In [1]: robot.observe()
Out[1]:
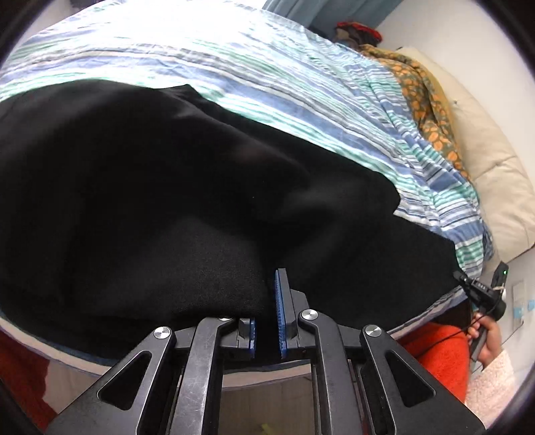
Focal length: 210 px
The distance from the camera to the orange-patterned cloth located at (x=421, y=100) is 68.3 cm.
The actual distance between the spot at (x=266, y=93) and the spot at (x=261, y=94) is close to 1.5 cm.
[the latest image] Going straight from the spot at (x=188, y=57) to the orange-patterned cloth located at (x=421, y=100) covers 107.9 cm.
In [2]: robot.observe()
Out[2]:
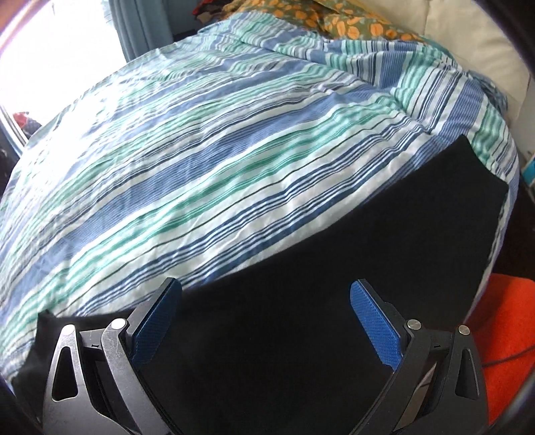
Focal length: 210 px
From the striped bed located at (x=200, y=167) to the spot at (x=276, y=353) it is 23.9 cm.
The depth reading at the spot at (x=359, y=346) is 13.5 cm.
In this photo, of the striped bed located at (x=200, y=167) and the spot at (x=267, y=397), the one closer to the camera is the spot at (x=267, y=397).
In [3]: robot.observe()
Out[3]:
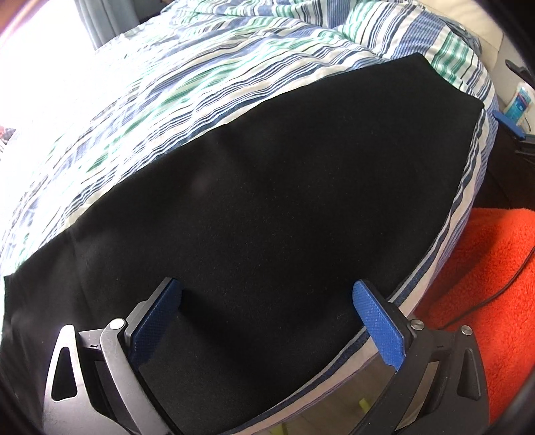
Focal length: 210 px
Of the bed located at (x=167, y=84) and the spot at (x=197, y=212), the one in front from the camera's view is the spot at (x=197, y=212).
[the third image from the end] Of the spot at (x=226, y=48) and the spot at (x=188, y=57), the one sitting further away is the spot at (x=226, y=48).
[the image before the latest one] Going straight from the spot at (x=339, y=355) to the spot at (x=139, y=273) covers 20.7 cm.
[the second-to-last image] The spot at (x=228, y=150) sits 27.5 cm from the camera.
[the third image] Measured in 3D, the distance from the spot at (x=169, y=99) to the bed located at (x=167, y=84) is 6.4 cm.
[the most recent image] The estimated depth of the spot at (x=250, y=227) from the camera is 12.3 cm.
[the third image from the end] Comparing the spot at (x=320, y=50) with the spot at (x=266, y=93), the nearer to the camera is the spot at (x=266, y=93).
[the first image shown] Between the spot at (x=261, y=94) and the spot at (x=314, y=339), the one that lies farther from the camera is the spot at (x=261, y=94).
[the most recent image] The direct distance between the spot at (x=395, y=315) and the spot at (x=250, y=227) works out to 9.2 cm.
